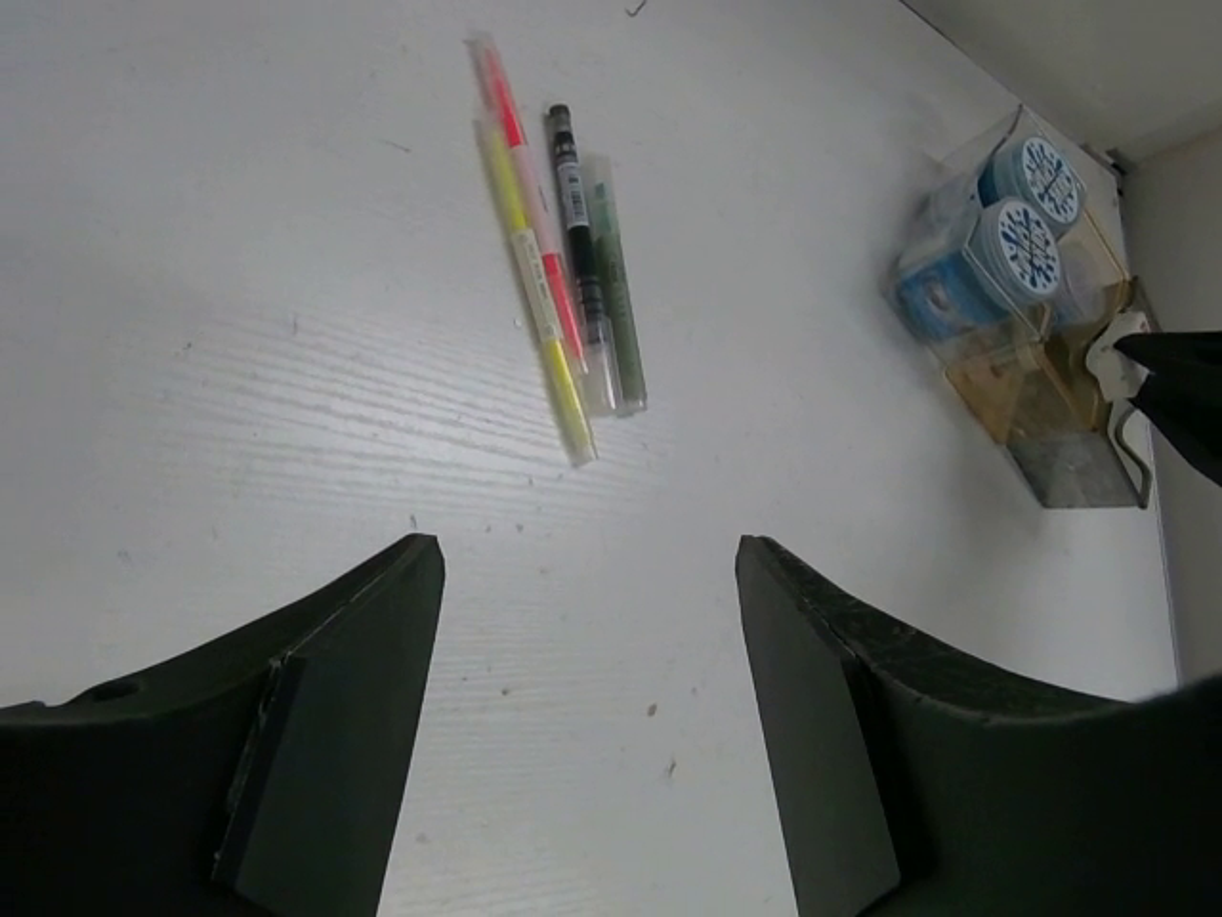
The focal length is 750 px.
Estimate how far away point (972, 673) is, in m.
0.08
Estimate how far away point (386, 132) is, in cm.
28.9
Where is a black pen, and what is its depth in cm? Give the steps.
Position in the image: (600, 344)
Endpoints: (564, 106), (606, 415)
Size in pixels = √((606 − 564)² + (415 − 106)²) = 312 px
Physical size ≈ 14.0 cm
Distance = focal length × physical size ÷ size in pixels = 750 × 14.0 ÷ 312 = 33.7 cm
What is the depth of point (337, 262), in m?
0.27
